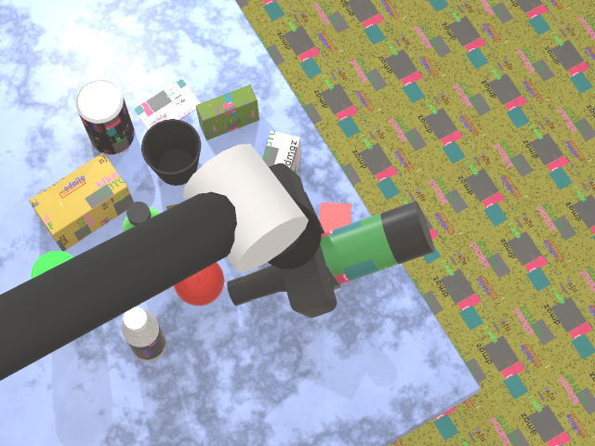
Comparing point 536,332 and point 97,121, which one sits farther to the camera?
point 536,332

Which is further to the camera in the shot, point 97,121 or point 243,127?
point 243,127

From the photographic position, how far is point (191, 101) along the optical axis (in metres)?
1.852

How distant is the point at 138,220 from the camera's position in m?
1.597

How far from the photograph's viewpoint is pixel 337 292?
175.2 centimetres

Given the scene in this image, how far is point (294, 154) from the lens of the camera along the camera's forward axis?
1.745 metres

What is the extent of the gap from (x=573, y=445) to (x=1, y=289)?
53.99 inches

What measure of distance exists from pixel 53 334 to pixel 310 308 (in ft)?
1.045

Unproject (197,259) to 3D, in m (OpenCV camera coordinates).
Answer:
(-0.085, 0.031, 1.056)

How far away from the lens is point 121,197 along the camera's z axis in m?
1.746

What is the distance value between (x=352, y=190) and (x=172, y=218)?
0.772 metres

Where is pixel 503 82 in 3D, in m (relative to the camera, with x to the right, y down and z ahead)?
(0.481, -0.329, 2.901)

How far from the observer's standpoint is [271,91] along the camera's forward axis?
6.091 ft

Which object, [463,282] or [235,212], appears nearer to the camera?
[235,212]

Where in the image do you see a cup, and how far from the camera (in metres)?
(172, 150), 1.822 metres

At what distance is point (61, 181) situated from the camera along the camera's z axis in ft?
5.681

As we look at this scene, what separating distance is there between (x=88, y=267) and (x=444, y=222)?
1850mm

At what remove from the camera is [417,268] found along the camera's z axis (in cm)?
275.3

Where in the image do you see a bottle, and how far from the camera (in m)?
(143, 334), 1.613 m
